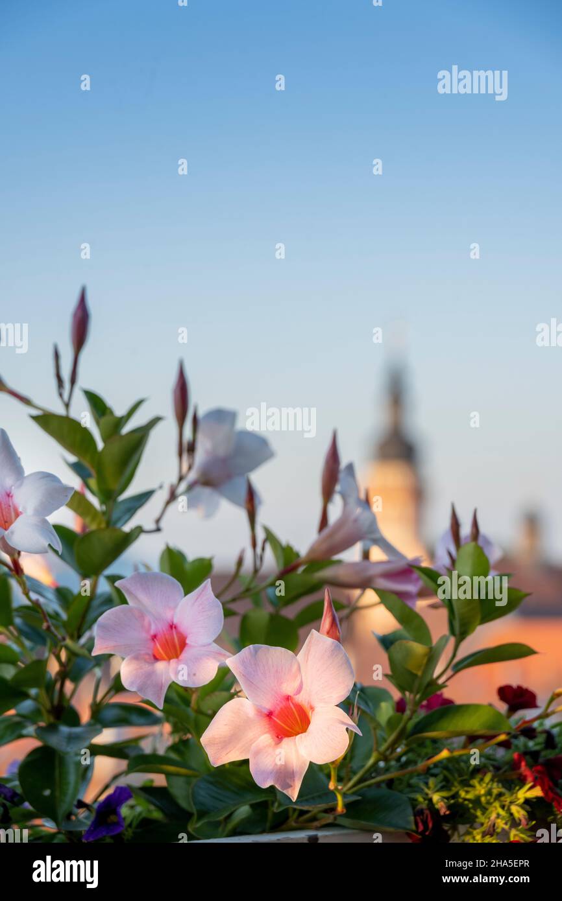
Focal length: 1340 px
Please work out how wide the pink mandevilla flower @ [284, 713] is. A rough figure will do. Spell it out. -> eight centimetres
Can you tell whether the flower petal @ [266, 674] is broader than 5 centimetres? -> no
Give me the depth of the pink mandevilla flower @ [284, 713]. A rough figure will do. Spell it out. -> sixty-four centimetres
